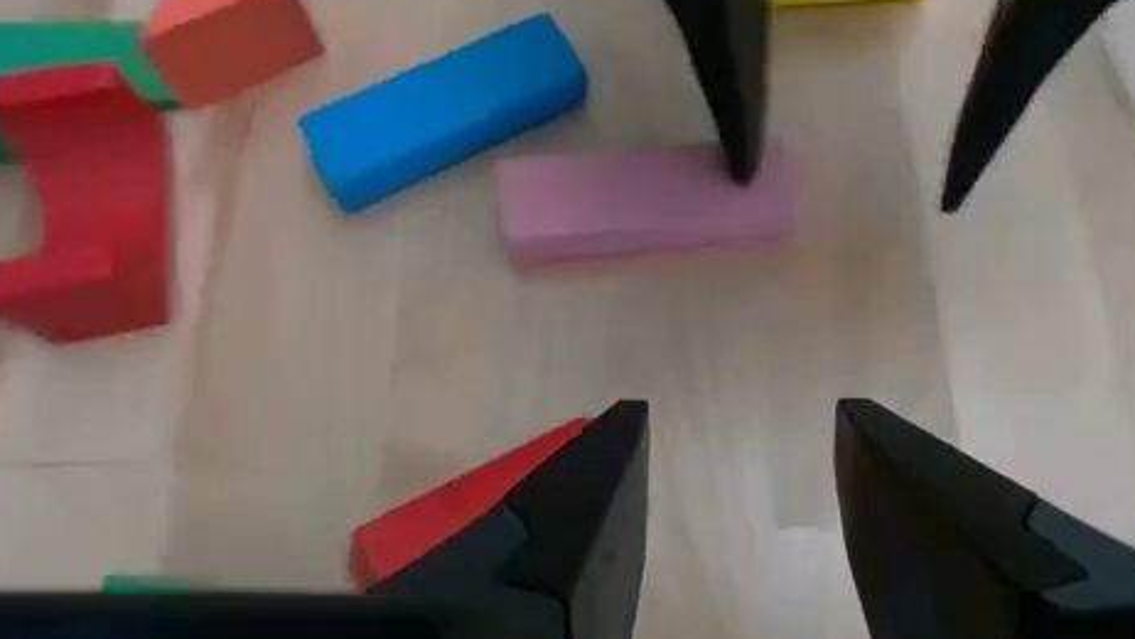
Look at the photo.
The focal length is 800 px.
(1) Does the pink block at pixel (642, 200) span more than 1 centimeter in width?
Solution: Yes.
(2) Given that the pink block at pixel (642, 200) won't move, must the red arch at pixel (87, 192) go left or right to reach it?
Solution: Right.
